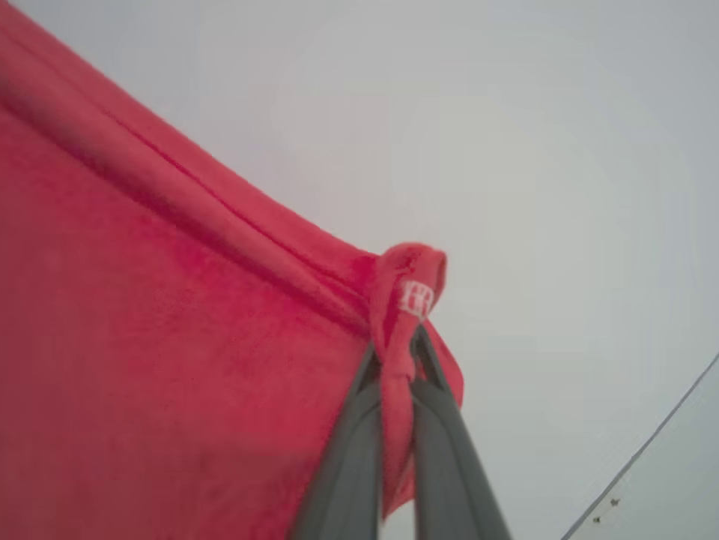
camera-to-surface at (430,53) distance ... 24 cm
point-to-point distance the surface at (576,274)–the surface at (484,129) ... 12 cm
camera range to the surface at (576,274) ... 25 cm
